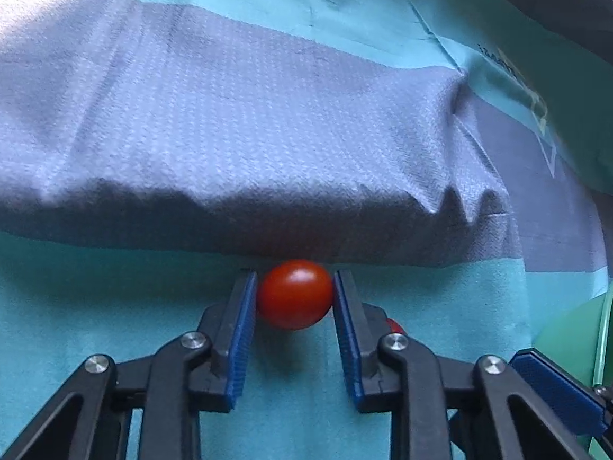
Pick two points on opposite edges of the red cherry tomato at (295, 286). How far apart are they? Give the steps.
Actual size ~ 2.6 cm
Endpoints: (295, 259), (295, 329)
Apparent size = 329 - 259 = 70 px
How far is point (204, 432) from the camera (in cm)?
9.8
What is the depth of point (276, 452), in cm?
10.4
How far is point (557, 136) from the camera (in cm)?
36.7
